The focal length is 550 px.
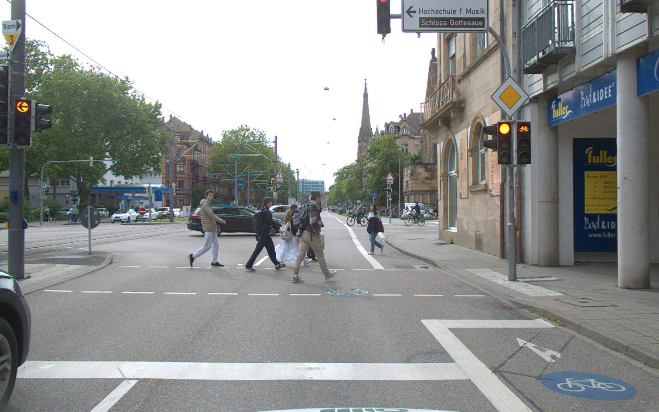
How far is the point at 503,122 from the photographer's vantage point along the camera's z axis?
47.8 feet

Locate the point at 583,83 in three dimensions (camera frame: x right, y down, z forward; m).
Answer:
(5.75, -2.62, 12.81)

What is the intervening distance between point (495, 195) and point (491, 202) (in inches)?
17.2

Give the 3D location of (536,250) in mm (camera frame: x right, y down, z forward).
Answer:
(4893, 1095, 13431)

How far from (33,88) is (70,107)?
15.3 meters

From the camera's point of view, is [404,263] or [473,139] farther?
[473,139]

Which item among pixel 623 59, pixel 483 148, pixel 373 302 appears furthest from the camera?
pixel 483 148

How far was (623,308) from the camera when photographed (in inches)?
298

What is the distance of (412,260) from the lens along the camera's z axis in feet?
52.5

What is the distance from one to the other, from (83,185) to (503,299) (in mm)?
77324

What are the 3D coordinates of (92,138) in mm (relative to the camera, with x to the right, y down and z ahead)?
(-29439, -7440, 67445)

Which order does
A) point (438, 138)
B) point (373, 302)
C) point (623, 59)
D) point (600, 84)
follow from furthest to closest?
point (438, 138) → point (600, 84) → point (623, 59) → point (373, 302)

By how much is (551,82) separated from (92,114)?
64630mm

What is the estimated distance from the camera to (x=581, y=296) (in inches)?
351

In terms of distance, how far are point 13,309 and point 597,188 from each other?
1299 centimetres

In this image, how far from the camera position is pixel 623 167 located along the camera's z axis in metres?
9.76

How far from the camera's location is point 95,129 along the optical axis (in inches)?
2692

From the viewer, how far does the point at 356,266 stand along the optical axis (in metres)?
14.0

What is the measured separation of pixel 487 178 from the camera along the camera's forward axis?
16.4m

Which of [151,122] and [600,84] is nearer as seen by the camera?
[600,84]

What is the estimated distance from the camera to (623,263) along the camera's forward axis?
9.79m

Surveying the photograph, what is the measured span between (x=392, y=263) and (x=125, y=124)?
64182 millimetres

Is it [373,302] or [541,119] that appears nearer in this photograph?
[373,302]
